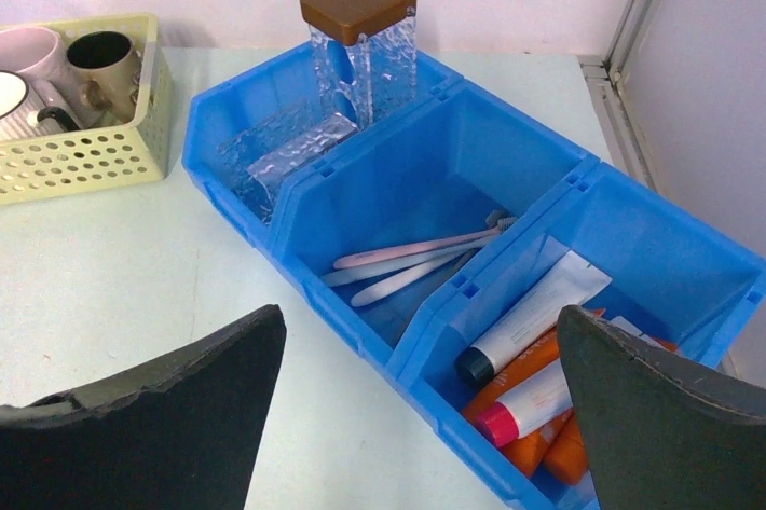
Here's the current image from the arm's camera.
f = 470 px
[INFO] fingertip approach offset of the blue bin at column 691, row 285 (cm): 14.1
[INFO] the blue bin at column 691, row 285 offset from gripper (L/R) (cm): right: 22.1
